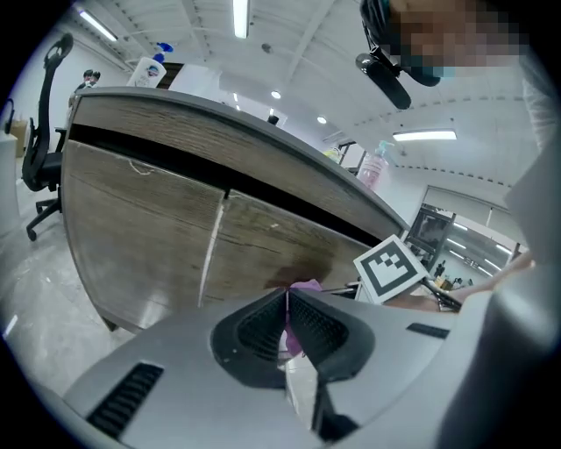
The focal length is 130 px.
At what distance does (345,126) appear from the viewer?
2.588 meters

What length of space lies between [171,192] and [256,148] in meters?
0.121

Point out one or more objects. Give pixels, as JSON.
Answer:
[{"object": "office chair", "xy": [39, 149]}]

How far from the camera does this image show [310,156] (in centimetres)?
15.4

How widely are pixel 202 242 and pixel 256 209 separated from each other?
0.091 m

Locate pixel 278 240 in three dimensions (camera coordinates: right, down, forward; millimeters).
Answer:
(-6, 26, 197)

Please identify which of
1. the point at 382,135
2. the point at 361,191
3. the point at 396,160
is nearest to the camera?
the point at 361,191

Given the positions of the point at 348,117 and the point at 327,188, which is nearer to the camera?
the point at 327,188

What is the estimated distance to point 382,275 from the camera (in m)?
0.129

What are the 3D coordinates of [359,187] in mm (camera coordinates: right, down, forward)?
(118, -55, 181)

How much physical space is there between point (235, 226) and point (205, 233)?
44 mm

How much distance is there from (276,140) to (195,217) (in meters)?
0.142

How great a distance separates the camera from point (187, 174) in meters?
0.140

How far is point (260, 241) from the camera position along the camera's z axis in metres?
0.191

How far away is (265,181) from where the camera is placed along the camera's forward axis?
158 mm

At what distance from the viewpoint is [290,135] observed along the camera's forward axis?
0.138 metres

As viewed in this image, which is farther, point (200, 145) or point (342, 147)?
point (342, 147)

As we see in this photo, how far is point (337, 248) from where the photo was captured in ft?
0.750
